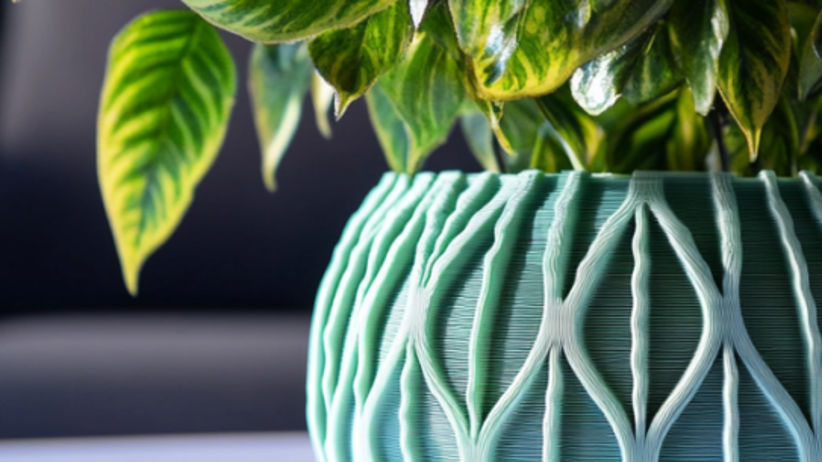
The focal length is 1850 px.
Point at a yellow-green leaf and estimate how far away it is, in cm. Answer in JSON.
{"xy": [159, 126], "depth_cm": 51.4}
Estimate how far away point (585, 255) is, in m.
0.465
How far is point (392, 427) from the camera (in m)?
0.473
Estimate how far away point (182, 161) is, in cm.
51.6
